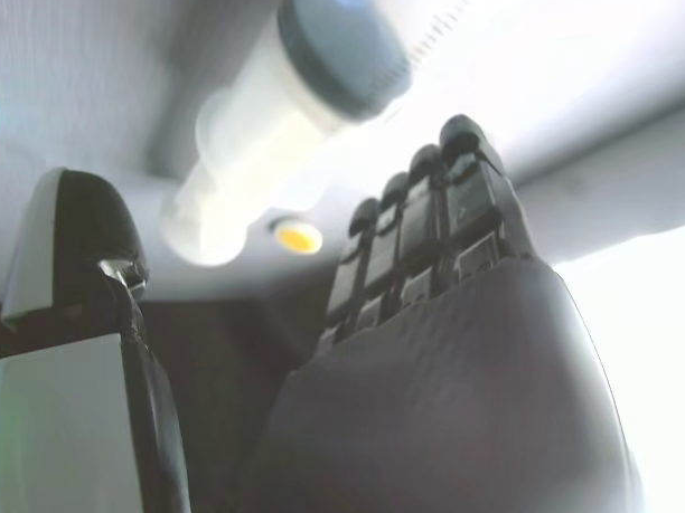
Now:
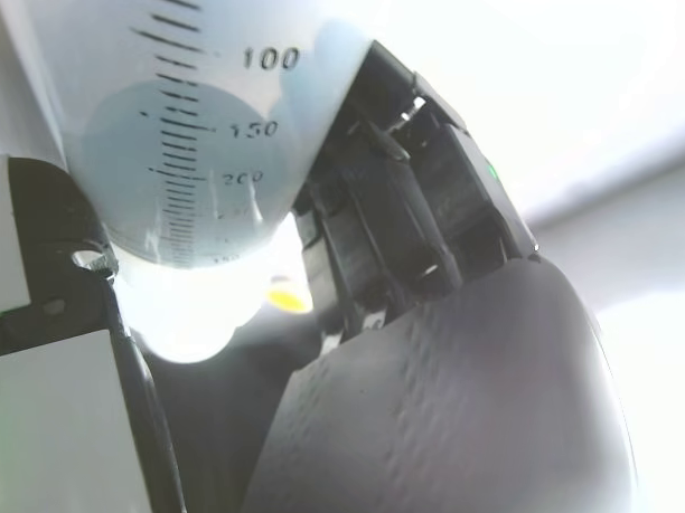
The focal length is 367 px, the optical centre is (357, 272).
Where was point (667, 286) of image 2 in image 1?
[651, 226]
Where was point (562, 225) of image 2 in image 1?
[558, 174]
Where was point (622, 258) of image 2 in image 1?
[612, 202]
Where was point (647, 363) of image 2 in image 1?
[629, 296]
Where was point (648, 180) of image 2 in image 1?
[640, 129]
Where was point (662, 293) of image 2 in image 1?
[646, 232]
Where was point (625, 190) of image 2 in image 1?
[618, 139]
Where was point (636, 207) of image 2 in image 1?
[627, 155]
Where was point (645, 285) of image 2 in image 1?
[631, 226]
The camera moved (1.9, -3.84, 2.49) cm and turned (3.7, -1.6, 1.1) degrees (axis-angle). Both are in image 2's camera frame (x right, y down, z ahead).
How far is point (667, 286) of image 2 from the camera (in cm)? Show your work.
Match in image 1: (651, 226)
Lens distortion: small
Without the rotation = (651, 226) rotated by (-3.7, 1.6, -1.1) degrees = (665, 243)
Shift in y = 243 - 286 = -43 px
Pixels from centre = 243 - 272 = -29 px
Depth = (focal length * move down - pixels from centre * move ahead) / shift = (367 * (-3.84) - (-29) * 2.49) / (-43) = (-1409.28 - (-72.21)) / (-43) = -1337.07 / (-43) = 31.1 cm
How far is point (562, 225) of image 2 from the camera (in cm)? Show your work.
Match in image 1: (558, 174)
Lens distortion: small
Without the rotation = (558, 174) rotated by (-3.7, 1.6, -1.1) degrees = (567, 194)
Shift in y = 194 - 225 = -31 px
Pixels from centre = 194 - 272 = -78 px
Depth = (focal length * move down - pixels from centre * move ahead) / shift = (367 * (-3.84) - (-78) * 2.49) / (-31) = (-1409.28 - (-194.22)) / (-31) = -1215.06 / (-31) = 39.2 cm
